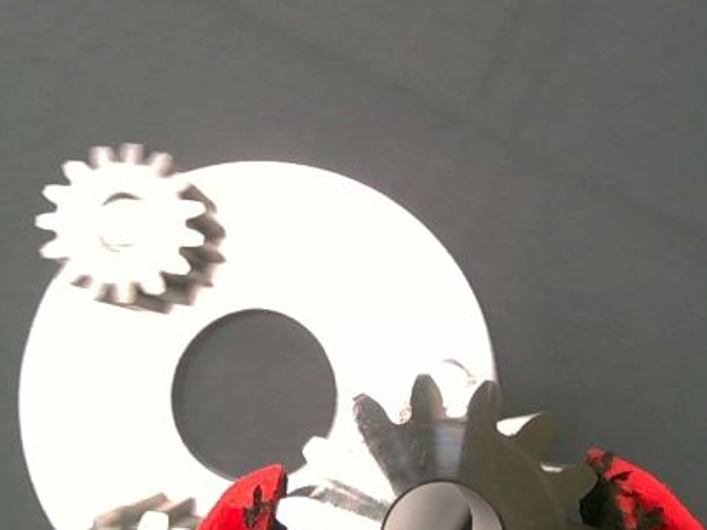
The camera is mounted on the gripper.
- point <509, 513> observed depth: 7.8cm
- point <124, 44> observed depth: 22.3cm
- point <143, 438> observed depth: 19.4cm
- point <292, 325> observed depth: 20.1cm
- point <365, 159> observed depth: 21.0cm
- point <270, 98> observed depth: 21.6cm
